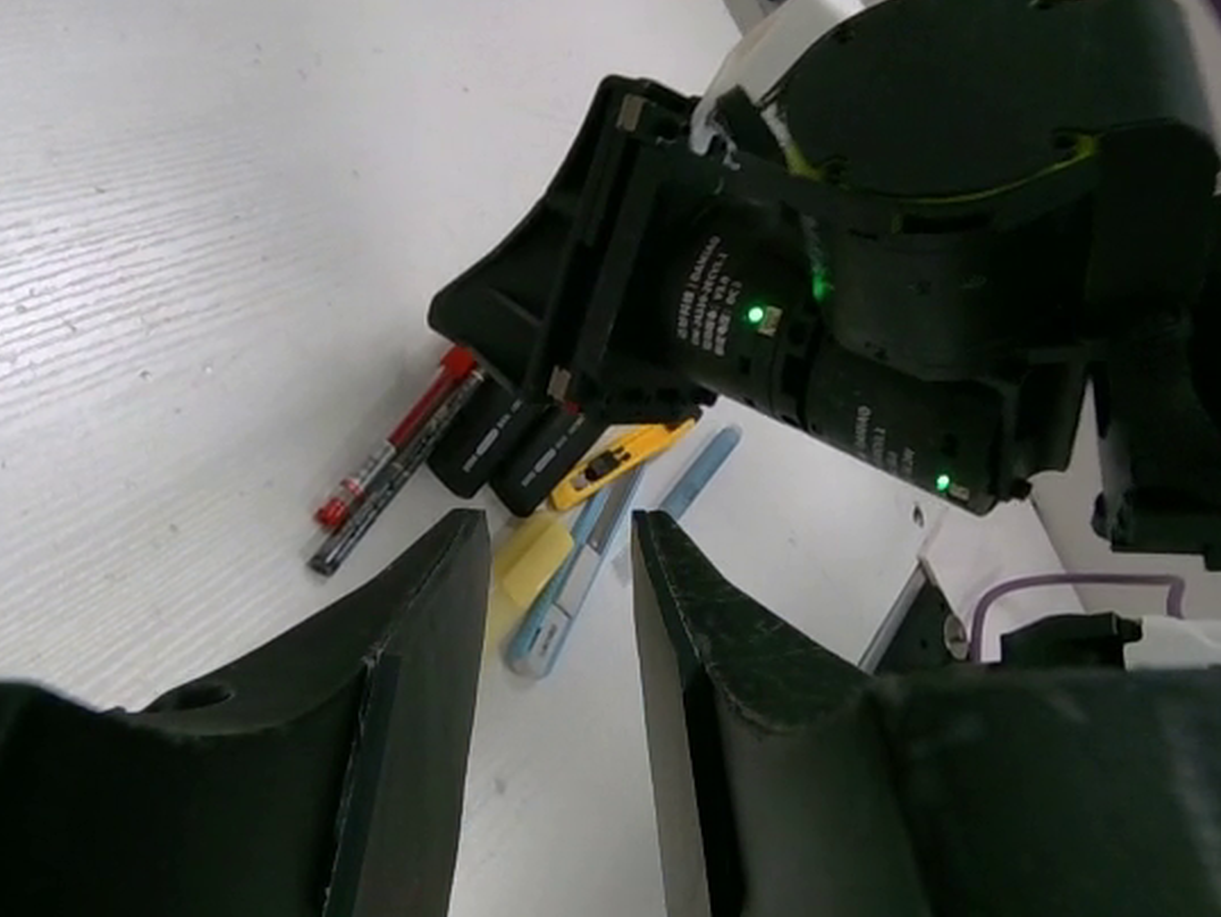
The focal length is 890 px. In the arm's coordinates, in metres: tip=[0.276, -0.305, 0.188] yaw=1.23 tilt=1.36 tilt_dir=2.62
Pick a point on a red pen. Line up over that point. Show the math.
Red pen: at (346, 495)
Where the gripper would land: (195, 652)
Error right in the image ≈ 0.042 m
Error up in the image ≈ 0.059 m
Image right, in the arm's axes = (cos(yaw), sin(yaw)) = (cos(1.23), sin(1.23)) = (0.334, 0.942)
Image up, in the arm's axes = (-sin(yaw), cos(yaw)) = (-0.942, 0.334)
Move = error right × image right + error up × image up = 0.042 × (0.334, 0.942) + 0.059 × (-0.942, 0.334) = (-0.042, 0.059) m
Target = tip + move = (0.276, -0.305) + (-0.042, 0.059) = (0.234, -0.246) m
Length of the move = √((-0.042)² + 0.059²) = 0.072 m
Lined up before moving (within 0.02 m)? 0.072 ≥ 0.02, so no
